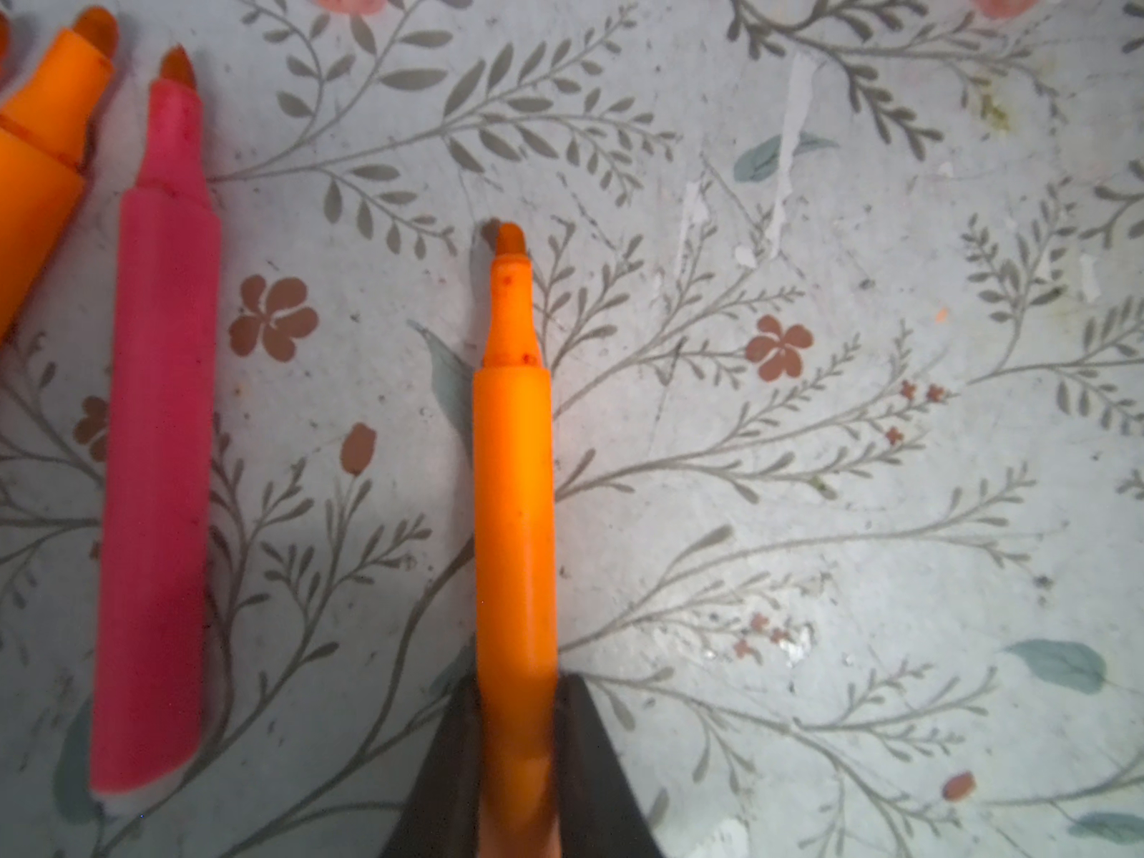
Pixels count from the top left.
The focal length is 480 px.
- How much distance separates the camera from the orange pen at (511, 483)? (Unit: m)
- approximately 0.087 m
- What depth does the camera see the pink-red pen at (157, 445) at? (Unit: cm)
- approximately 8.1 cm
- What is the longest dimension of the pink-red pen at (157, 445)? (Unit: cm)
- approximately 13.1 cm
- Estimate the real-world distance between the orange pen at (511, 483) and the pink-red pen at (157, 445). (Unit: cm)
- approximately 6.0 cm
